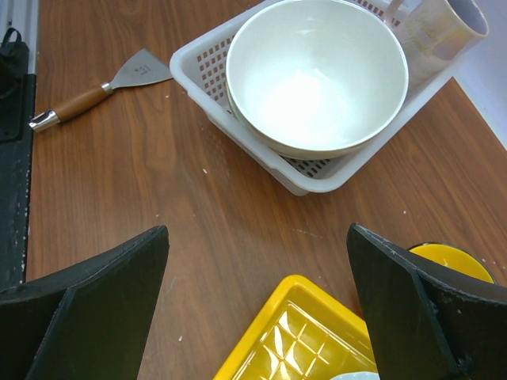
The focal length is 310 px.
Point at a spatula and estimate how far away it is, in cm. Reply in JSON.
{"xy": [143, 70], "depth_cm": 50.5}
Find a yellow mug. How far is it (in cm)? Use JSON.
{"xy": [449, 256], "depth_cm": 30.5}
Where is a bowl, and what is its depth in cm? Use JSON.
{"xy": [318, 71], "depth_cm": 37.4}
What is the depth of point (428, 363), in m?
0.078
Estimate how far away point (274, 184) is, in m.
0.433
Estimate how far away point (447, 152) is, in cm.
48.1
